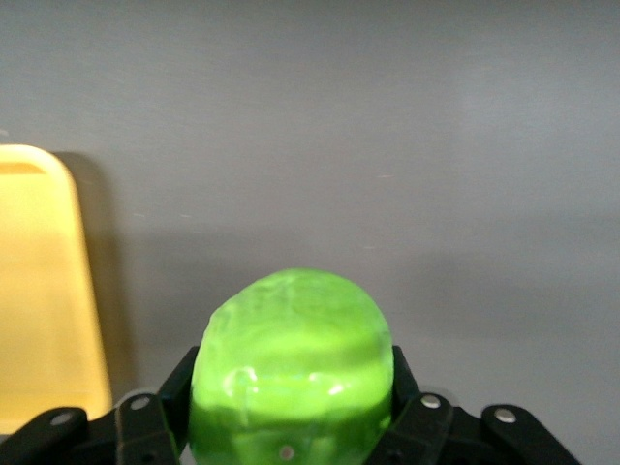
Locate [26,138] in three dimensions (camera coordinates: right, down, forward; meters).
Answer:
(-0.241, -0.081, 0.312)

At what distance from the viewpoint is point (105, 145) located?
313 millimetres

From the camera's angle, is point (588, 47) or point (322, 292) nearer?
point (322, 292)

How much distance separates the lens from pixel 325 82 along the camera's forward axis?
11.84 inches

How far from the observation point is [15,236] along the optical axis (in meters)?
0.33

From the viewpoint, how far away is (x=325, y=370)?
0.11m

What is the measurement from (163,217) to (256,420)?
256 mm

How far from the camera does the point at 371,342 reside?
0.394 ft

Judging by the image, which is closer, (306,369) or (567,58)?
(306,369)

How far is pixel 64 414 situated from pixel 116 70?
0.28 meters

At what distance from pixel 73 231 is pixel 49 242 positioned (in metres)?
0.05

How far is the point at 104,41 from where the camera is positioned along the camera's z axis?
29.7 centimetres

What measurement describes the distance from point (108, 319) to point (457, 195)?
0.33 meters

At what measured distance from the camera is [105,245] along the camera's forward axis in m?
0.33

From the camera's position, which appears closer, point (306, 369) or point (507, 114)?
point (306, 369)

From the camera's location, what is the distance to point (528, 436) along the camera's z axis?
0.307 ft

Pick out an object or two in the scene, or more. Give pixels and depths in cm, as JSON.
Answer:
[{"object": "apple", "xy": [291, 372], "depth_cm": 10.7}, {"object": "tray", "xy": [44, 291], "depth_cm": 33.4}]

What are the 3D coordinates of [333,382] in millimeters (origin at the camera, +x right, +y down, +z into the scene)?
(6, 43, 108)
